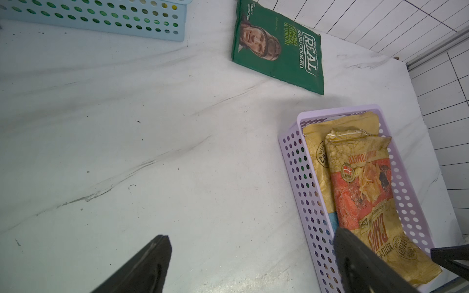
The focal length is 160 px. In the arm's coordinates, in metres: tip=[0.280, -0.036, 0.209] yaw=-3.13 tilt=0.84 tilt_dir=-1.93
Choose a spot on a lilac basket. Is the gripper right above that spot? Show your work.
Lilac basket: at (299, 177)
Spot straight below the gripper: (196, 215)
Gap right in the picture ≈ 0.178 m
Gap up in the picture ≈ 0.058 m
Picture right, in the arm's axes = (cos(yaw), sin(yaw)) = (cos(-3.13), sin(-3.13)) = (-1.000, -0.012)
Picture up, in the arm's axes = (-sin(yaw), cos(yaw)) = (0.012, -1.000)
Move = gap right × picture right + gap up × picture up = 0.178 × (-1.000, -0.012) + 0.058 × (0.012, -1.000) = (-0.177, -0.060) m
New position = tip + move = (0.280, -0.036) + (-0.177, -0.060) = (0.103, -0.096) m
Length of the move = √((-0.177)² + (-0.060)²) = 0.187 m
Lined up (within 0.02 m)? 0.187 ≥ 0.02, so no
